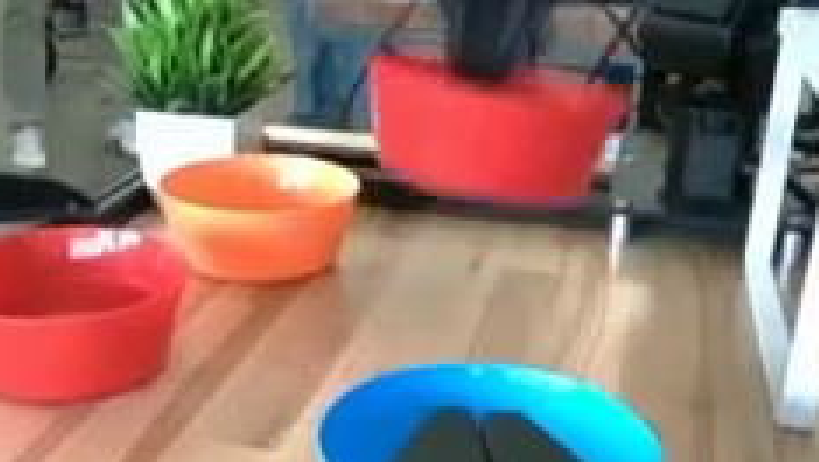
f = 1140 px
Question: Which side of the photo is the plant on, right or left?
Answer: Left

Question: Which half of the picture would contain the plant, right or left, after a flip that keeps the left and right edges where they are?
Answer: Left

